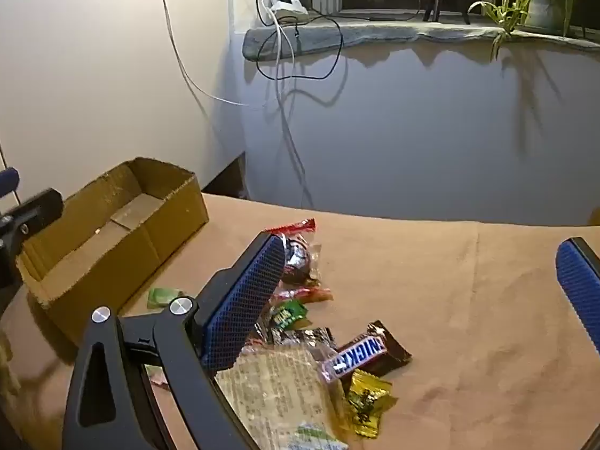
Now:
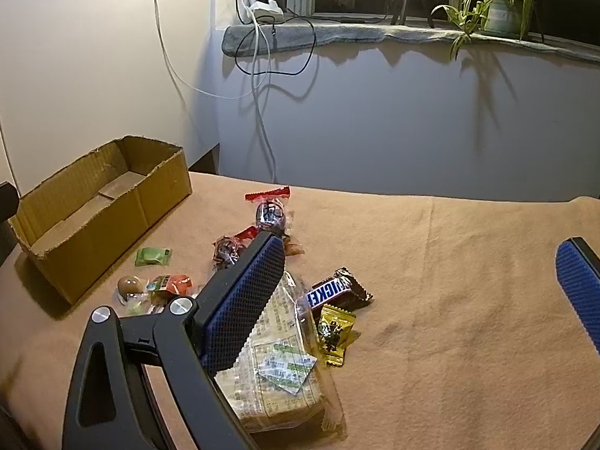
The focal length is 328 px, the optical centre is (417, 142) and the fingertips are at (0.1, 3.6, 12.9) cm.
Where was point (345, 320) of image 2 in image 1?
[380, 389]
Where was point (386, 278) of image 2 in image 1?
[427, 330]
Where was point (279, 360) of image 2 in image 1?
[304, 445]
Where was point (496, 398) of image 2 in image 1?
out of view
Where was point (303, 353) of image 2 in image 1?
[331, 438]
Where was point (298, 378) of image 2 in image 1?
out of view
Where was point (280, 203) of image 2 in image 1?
[304, 241]
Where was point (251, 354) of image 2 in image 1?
[271, 435]
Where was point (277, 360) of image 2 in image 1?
[302, 445]
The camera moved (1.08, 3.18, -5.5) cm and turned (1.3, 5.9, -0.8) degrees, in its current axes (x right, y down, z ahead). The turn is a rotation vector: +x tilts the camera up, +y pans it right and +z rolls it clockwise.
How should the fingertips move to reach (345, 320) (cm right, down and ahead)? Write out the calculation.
Same point in image 1: (380, 389)
Lens distortion: too large to triangulate
Estimated depth ≈ 22.0 cm
Right of the camera ≈ -5.5 cm
Down from the camera ≈ 13.6 cm
From the fingertips = (right, down, depth) - fingertips = (-5.5, 13.6, 22.0) - (0.1, 3.6, 12.9) = (-5.6, 10.0, 9.1) cm
Would closing now pinch that exact spot? no
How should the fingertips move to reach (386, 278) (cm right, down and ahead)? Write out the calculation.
Same point in image 1: (427, 330)
Lens distortion: too large to triangulate
Estimated depth ≈ 28.6 cm
Right of the camera ≈ -2.9 cm
Down from the camera ≈ 12.6 cm
From the fingertips = (right, down, depth) - fingertips = (-2.9, 12.6, 28.6) - (0.1, 3.6, 12.9) = (-3.0, 9.0, 15.7) cm
Would closing now pinch that exact spot? no
